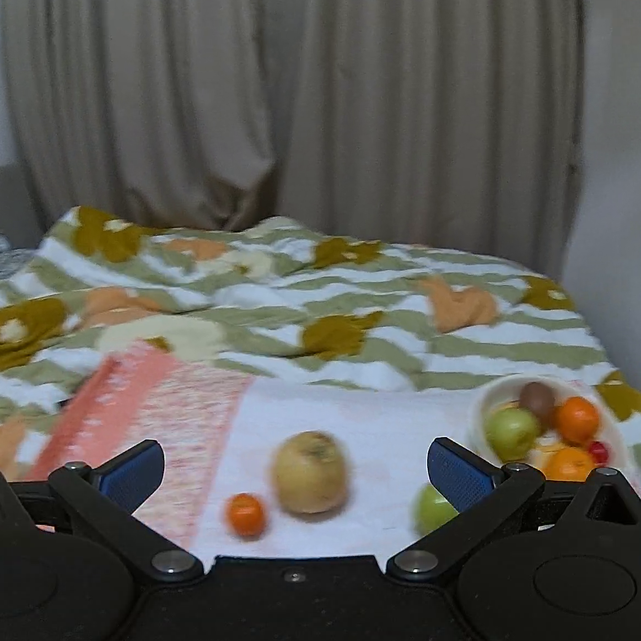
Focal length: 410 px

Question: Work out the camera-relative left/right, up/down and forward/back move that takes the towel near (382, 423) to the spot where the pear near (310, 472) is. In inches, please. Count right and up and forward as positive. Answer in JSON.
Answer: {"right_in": -3.3, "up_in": -0.7, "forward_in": -4.5}

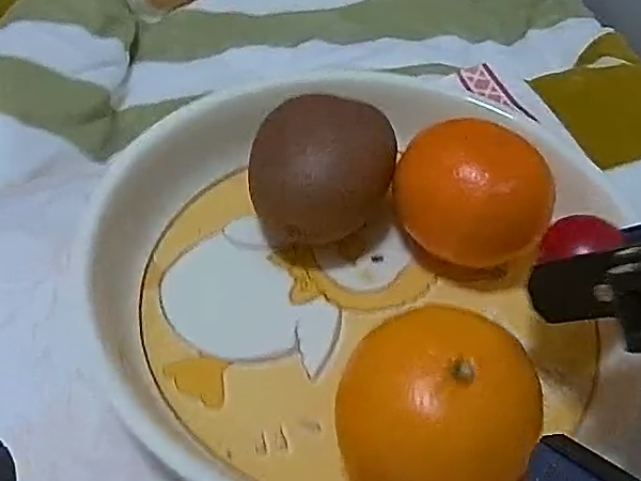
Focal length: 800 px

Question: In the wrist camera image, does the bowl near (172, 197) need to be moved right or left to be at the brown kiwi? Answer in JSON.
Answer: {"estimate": "right"}

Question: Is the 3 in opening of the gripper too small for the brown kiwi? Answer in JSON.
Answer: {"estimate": false}

